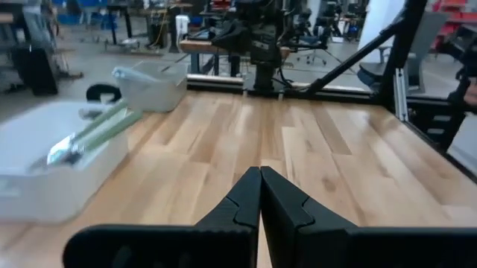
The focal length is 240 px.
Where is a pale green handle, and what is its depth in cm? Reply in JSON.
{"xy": [121, 104], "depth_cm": 40.3}
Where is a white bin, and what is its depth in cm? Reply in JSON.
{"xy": [45, 196], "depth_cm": 26.4}
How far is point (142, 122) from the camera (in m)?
0.54
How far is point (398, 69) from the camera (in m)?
0.67
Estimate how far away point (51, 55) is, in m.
2.98
